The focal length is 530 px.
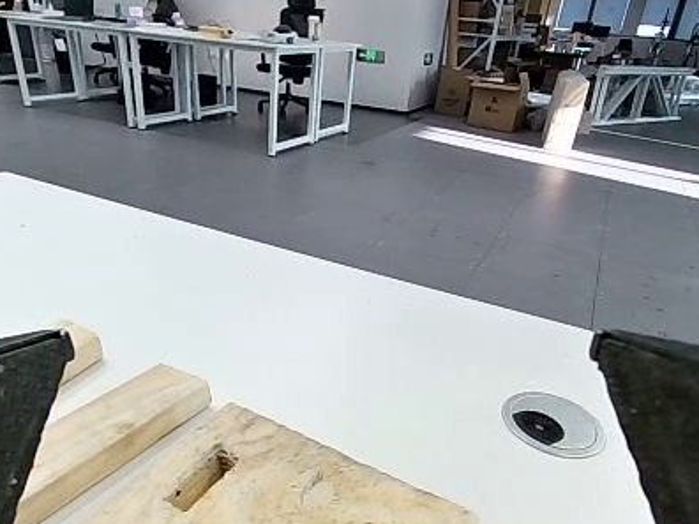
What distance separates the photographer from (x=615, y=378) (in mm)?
88

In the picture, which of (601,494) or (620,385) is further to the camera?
(601,494)

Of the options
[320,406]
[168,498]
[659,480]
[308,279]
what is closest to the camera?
[659,480]

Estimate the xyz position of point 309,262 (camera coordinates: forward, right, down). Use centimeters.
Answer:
(50.2, -3.8, 0.1)

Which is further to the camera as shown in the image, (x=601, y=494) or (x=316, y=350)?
(x=316, y=350)

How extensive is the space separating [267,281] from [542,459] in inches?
10.31

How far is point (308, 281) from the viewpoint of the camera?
464mm

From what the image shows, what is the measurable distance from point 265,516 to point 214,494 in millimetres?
25

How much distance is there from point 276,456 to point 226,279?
0.240 m

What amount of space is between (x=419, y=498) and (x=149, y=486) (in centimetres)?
11.5

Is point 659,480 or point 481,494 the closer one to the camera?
point 659,480

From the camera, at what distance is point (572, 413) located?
1.078 ft

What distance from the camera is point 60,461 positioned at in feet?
0.760

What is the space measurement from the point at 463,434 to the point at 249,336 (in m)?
0.164

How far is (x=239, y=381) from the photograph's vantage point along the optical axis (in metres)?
0.332

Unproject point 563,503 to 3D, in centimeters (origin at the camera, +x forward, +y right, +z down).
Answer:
(26.2, 10.8, 12.1)

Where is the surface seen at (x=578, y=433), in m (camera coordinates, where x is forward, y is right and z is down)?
(0.311, 0.134, 0.101)

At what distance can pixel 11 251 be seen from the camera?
0.477 meters

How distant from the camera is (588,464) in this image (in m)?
0.289

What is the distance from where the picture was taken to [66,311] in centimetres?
39.2

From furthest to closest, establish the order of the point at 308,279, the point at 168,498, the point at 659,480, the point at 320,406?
the point at 308,279
the point at 320,406
the point at 168,498
the point at 659,480

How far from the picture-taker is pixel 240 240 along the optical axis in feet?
1.753

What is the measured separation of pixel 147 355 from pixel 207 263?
0.146m
